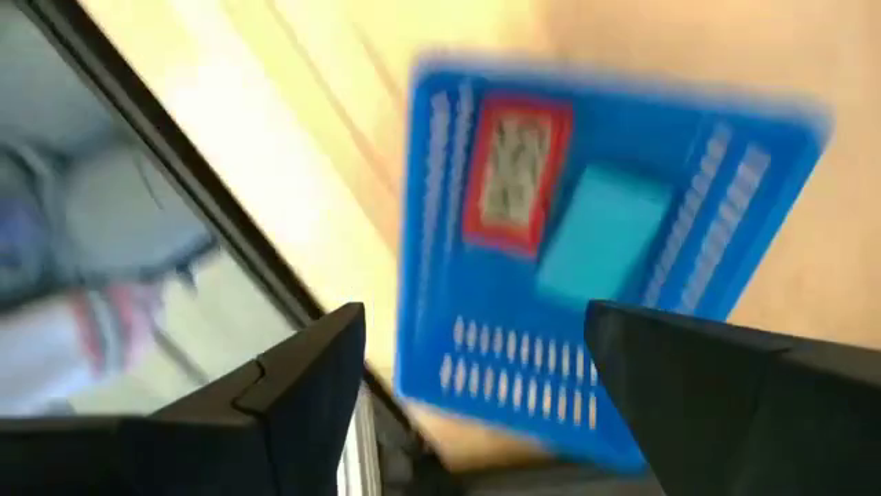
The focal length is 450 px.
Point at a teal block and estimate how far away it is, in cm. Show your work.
Pixel: (620, 204)
Opposite edges: (562, 219), (645, 256)
Size in pixels = sqrt((645 - 562)^2 + (256 - 219)^2) = 91 px
Real size ≈ 3.7 cm
Distance from the camera = focal length * real size / size in pixels = 450 * 3.7 / 91 = 18.3 cm
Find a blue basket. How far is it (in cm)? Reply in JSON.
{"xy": [493, 357], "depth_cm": 22.6}
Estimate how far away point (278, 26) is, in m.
0.198
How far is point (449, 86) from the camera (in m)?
0.145
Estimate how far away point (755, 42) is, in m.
0.154
